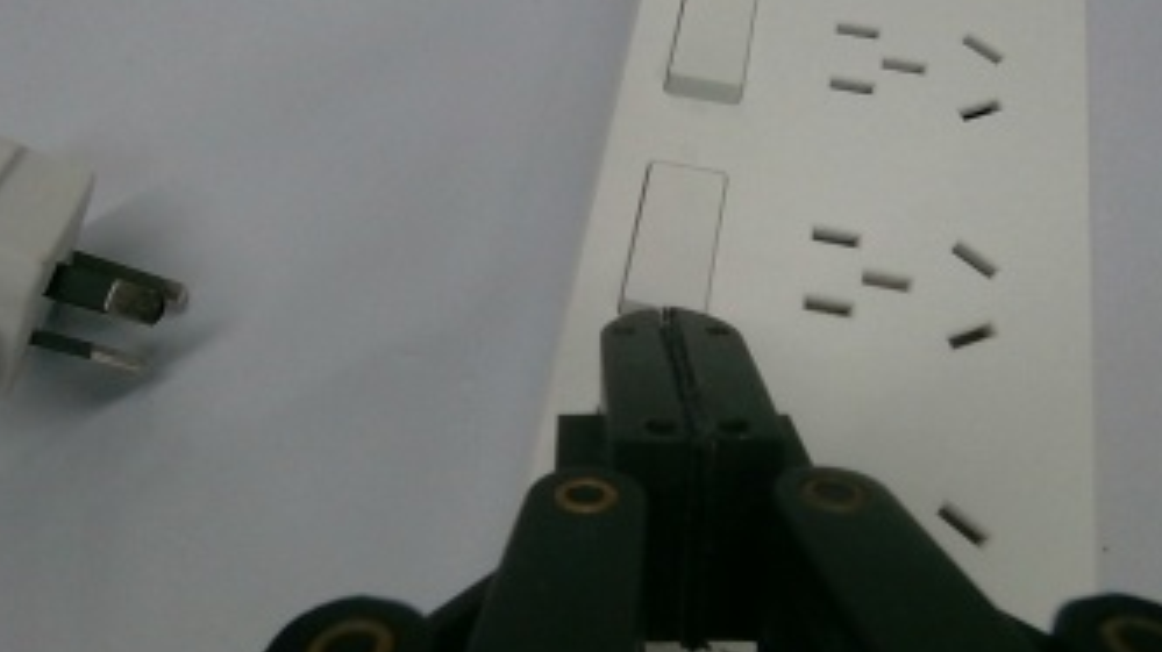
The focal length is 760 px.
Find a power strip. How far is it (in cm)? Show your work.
Pixel: (839, 203)
Opposite edges: (581, 270), (1086, 270)
Span in pixels = 1086 - 581 = 505 px
Physical span ≈ 8.5 cm
Distance from the camera = focal length × physical span / span in pixels = 760 × 8.5 / 505 = 12.8 cm
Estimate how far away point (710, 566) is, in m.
0.079
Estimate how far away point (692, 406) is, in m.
0.084
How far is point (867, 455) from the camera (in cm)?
11.6
